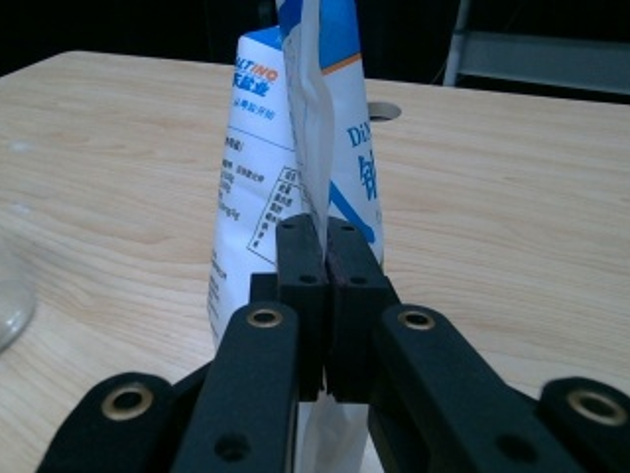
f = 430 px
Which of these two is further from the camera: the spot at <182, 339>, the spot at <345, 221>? The spot at <182, 339>.
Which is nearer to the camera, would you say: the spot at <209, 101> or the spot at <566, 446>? The spot at <566, 446>.
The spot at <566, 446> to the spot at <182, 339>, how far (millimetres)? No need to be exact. Around 204 mm.
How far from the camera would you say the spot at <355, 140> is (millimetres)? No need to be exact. Around 115 mm.
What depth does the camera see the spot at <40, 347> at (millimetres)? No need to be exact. Around 225 mm.
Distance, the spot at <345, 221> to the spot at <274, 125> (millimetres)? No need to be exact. Around 36 mm.
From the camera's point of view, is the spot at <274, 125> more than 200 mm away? No.
